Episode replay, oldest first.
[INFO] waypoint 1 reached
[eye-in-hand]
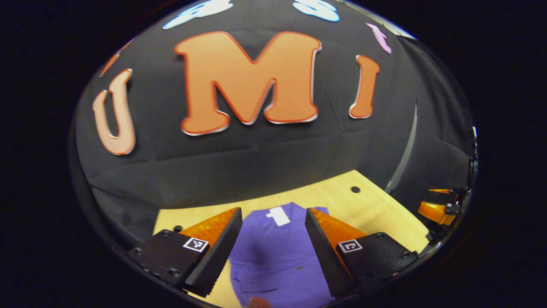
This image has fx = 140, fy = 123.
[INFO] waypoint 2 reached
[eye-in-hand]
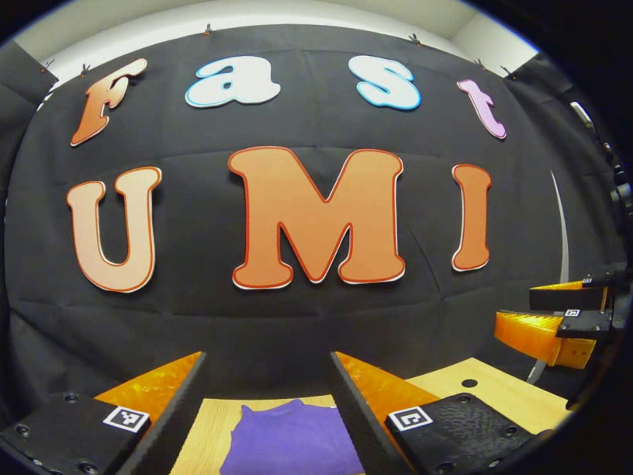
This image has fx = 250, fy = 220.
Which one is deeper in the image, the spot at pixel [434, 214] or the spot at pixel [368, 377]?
the spot at pixel [434, 214]
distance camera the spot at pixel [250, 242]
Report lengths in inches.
~20.1in
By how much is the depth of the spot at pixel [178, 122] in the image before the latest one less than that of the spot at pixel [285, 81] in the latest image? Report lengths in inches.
9.4in
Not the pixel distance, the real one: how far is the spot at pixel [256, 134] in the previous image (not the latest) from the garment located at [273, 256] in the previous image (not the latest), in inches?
~17.6in
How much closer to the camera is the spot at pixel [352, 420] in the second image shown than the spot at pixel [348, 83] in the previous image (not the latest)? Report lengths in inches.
9.9in
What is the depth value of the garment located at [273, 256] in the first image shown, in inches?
~13.2in
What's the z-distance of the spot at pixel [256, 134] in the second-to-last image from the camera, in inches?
~14.9in
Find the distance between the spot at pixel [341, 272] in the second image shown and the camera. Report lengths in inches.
~21.6in
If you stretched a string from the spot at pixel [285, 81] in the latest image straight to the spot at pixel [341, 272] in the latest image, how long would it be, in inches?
~22.0in
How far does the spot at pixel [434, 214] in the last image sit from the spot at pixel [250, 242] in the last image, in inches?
~18.2in
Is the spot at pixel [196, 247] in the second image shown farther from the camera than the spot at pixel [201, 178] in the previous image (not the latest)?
yep
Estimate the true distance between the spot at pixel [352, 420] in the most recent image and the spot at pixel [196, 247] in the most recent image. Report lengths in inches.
~20.0in
